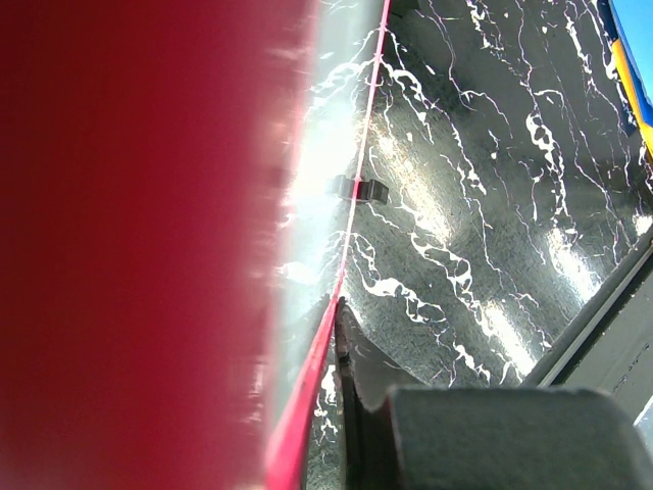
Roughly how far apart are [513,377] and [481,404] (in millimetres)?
407

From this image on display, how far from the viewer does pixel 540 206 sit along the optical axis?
15.03 inches

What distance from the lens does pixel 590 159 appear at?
40.7cm

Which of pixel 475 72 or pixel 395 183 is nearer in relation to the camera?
pixel 395 183

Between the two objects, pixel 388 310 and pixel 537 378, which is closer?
pixel 388 310

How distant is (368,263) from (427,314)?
7.2 centimetres

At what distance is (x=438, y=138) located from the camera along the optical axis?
331 mm

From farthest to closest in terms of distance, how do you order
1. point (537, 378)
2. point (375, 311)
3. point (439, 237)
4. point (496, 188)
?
point (537, 378) > point (496, 188) > point (439, 237) > point (375, 311)

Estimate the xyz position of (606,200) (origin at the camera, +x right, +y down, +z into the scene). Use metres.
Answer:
(0.297, -0.051, 0.420)

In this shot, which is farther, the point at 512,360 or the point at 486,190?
the point at 512,360

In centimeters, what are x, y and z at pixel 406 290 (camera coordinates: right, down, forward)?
(6.4, 3.4, 32.6)

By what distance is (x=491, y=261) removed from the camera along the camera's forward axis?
1.183ft

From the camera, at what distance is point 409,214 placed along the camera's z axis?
0.323 metres

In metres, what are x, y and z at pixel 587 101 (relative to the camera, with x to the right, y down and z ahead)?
(0.264, -0.150, 0.401)

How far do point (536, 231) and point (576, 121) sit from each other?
12.2 cm

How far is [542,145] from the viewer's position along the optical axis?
1.242 ft

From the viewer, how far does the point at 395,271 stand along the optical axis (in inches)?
12.62

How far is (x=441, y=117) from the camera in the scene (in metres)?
0.331

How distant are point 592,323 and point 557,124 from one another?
213 millimetres

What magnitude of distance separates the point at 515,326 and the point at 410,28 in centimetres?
28.1

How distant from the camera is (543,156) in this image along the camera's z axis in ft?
1.247

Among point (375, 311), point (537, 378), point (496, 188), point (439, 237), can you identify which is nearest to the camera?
point (375, 311)

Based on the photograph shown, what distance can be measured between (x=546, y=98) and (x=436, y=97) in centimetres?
13.1
